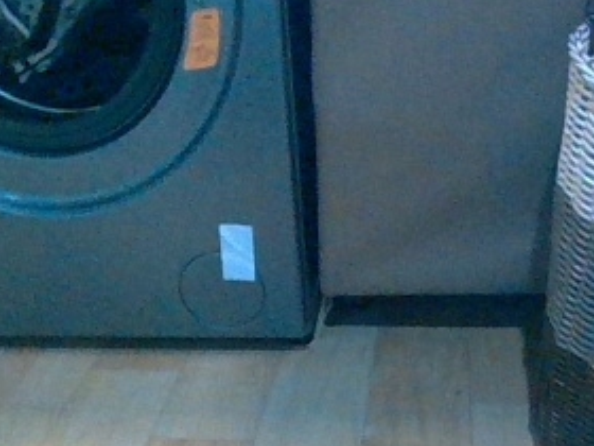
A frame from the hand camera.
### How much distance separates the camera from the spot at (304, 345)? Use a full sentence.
The camera's distance to the spot at (304, 345) comes out to 114.4 centimeters.

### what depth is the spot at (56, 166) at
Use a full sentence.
The spot at (56, 166) is at a depth of 102.0 centimeters.

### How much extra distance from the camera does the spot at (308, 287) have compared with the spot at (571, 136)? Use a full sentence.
The difference in camera distance, the spot at (308, 287) minus the spot at (571, 136), is 33.1 centimeters.

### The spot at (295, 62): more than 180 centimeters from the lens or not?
nope

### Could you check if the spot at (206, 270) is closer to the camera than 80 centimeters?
nope

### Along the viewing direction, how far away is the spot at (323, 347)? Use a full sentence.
Seen from the camera, the spot at (323, 347) lies at a depth of 113.7 centimeters.

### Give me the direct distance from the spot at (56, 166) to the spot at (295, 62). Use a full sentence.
The distance separating the spot at (56, 166) and the spot at (295, 62) is roughly 30.2 centimeters.

